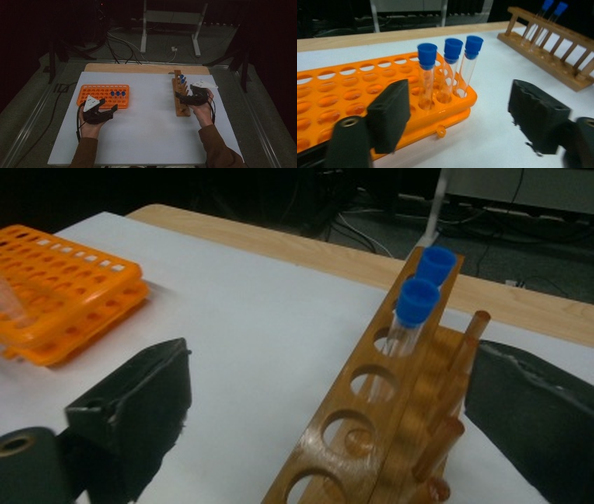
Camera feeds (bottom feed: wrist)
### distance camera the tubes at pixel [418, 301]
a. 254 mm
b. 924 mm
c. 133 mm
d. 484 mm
c

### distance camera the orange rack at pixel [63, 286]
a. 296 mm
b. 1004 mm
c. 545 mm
a

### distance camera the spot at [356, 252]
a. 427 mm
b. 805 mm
a

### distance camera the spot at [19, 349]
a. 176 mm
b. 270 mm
b

